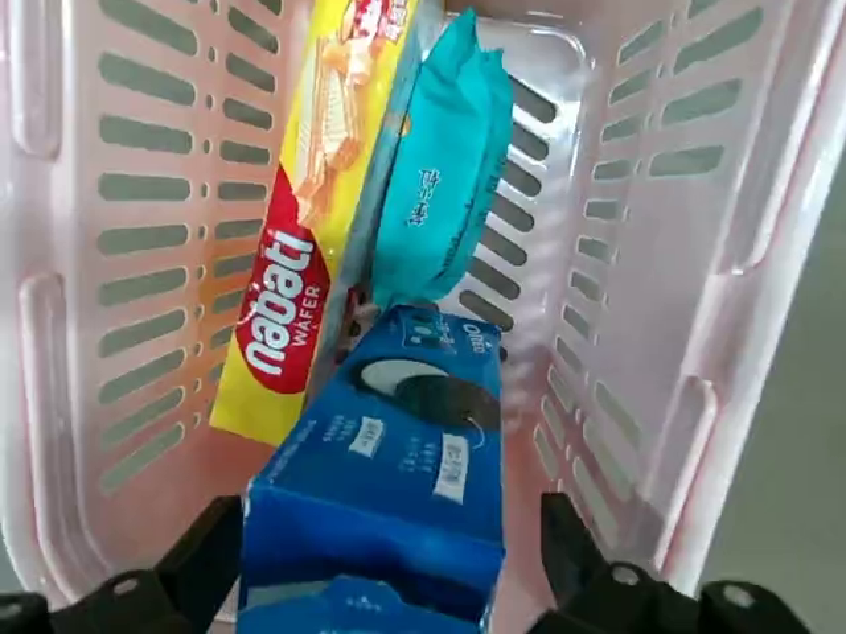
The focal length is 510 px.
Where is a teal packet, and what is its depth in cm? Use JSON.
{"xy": [443, 184], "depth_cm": 21.7}
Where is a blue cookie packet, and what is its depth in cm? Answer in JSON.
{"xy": [385, 502], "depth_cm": 11.6}
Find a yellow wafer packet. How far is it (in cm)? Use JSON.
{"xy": [311, 251], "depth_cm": 18.1}
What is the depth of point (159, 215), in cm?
17.7
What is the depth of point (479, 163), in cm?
21.4
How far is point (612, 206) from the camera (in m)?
0.21
